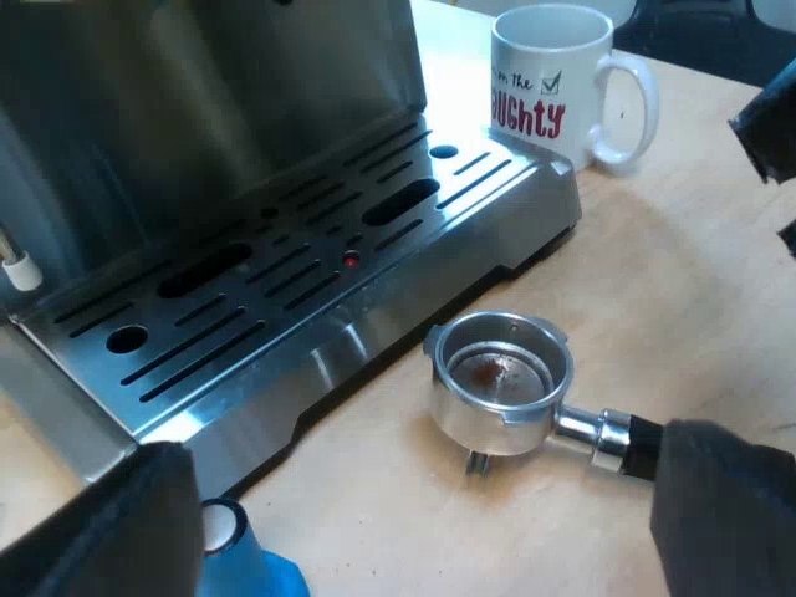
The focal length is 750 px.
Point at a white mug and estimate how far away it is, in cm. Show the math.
Pixel: (547, 81)
Endpoints: (491, 89), (657, 89)
Apparent size = 657 − 491 = 166 px
Actual size ≈ 10.9 cm
Distance = focal length × actual size ÷ apparent size = 750 × 10.9 ÷ 166 = 49.2 cm
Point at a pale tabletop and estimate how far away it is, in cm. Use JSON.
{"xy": [697, 287], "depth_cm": 44.5}
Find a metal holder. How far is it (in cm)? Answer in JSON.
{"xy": [498, 373], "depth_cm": 34.1}
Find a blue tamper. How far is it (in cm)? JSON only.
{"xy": [243, 554], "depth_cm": 26.1}
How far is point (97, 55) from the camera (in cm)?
35.1
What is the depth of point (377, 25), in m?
0.465
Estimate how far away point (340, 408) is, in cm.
39.0
